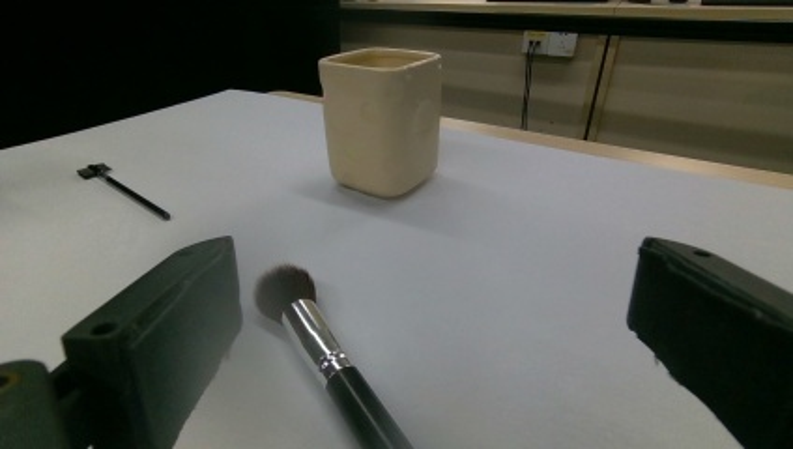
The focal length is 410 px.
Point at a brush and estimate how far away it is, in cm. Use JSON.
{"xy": [285, 289], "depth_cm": 22.0}
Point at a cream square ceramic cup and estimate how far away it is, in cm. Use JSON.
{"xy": [380, 81], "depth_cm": 29.3}
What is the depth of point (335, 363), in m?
0.184
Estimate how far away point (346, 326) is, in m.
0.226
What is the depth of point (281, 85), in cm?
122.2
